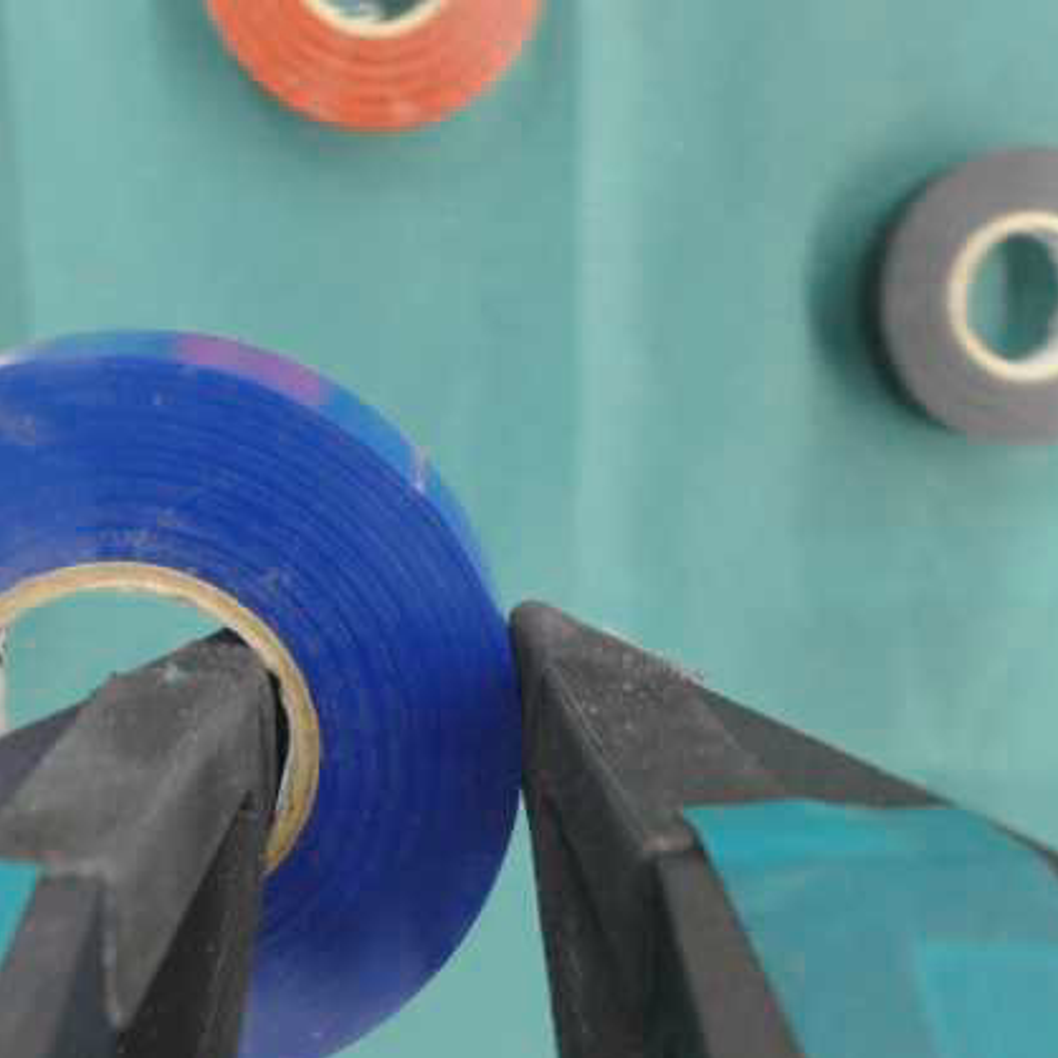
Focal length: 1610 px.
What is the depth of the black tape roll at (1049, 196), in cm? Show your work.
Physical span ≈ 6.5 cm
Edges: (1026, 150), (1026, 441)
Span in the image = 441 − 150 = 291 px
Depth = focal length × physical span / span in the image = 1610 × 6.5 / 291 = 36.0 cm
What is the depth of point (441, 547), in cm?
14.4
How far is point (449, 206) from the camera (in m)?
0.37
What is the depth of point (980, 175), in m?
0.36
